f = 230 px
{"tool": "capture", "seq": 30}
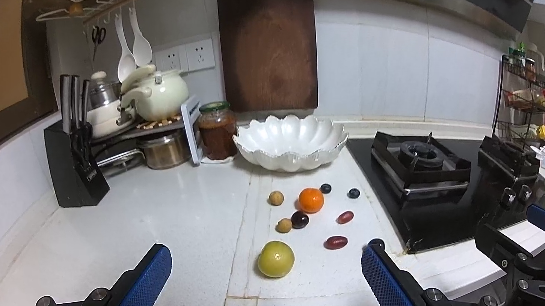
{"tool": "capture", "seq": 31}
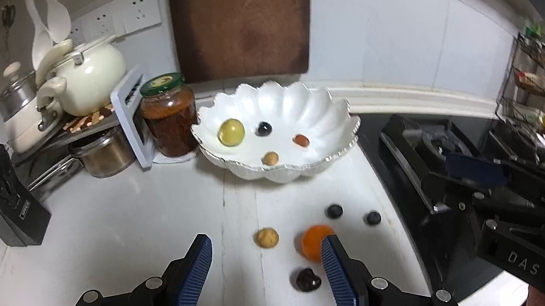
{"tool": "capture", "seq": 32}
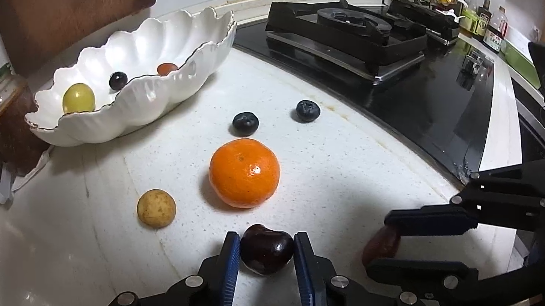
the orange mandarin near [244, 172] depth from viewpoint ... 13.3 cm.
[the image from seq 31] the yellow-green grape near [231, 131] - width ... 4.9 cm.
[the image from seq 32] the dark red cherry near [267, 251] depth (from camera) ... 11.4 cm.
